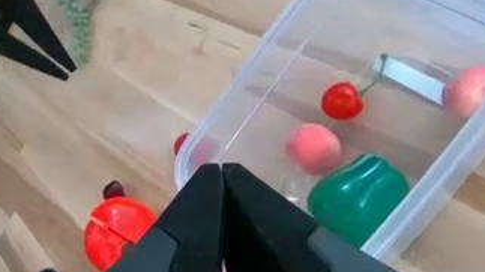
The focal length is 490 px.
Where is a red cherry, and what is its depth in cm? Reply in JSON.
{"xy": [341, 104], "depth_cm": 30.7}
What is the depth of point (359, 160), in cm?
27.9
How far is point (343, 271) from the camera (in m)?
0.060
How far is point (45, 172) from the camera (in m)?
0.505
